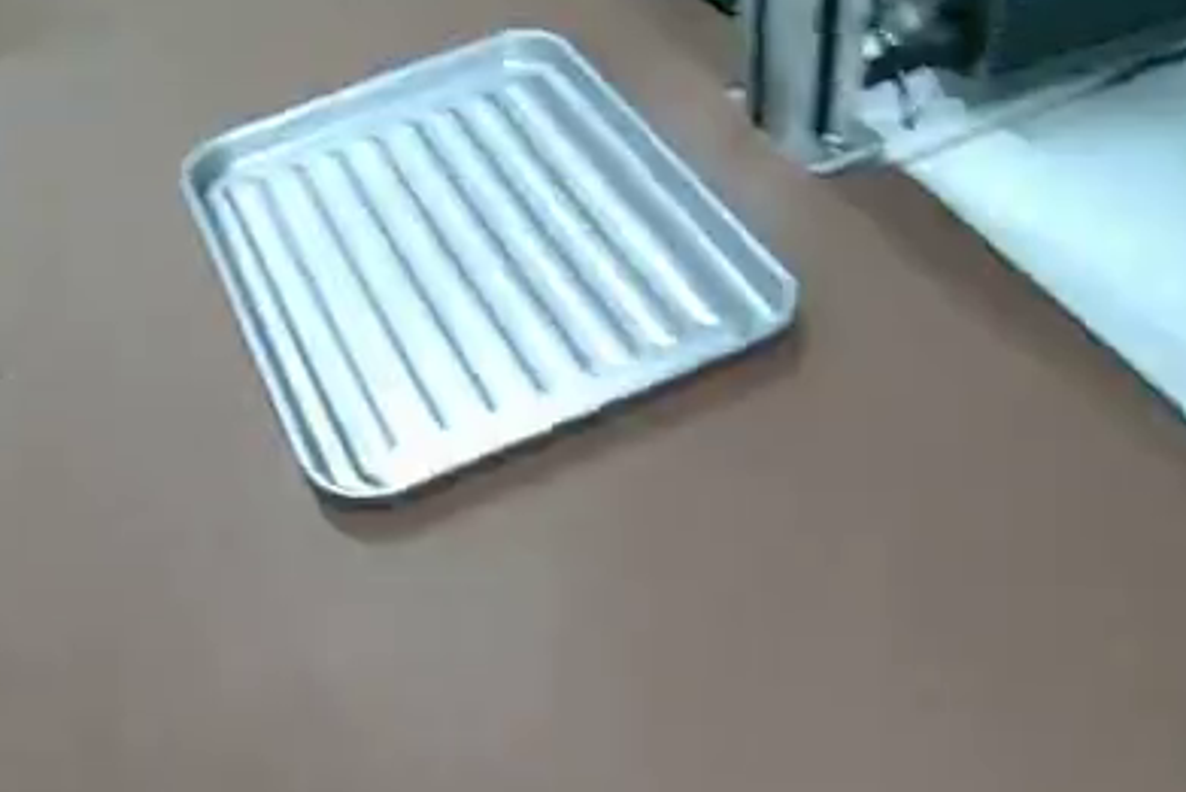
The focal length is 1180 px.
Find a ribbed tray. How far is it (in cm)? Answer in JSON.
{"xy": [465, 256], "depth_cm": 49.7}
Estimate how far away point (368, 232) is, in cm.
51.7
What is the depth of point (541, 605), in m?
0.39
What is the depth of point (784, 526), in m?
0.39
